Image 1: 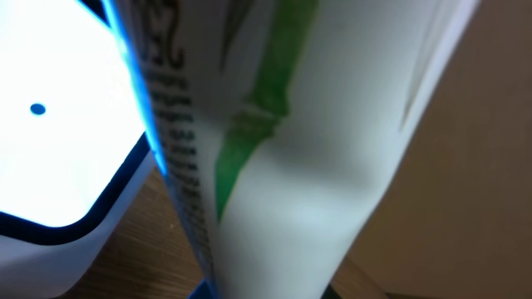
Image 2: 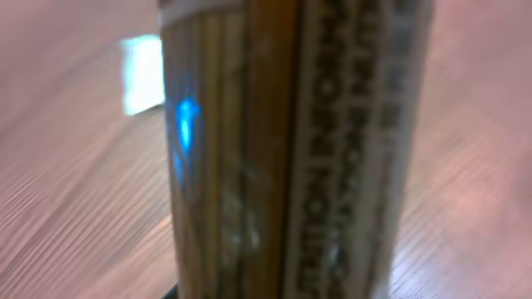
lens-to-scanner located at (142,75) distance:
32.9cm
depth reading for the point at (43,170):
33.0cm
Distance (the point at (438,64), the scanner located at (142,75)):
36.1cm
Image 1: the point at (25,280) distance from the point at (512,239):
43.8cm
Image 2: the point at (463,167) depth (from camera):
32.1cm
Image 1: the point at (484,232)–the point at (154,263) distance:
36.0cm
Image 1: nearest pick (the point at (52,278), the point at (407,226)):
the point at (52,278)
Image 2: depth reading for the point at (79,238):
32.8cm
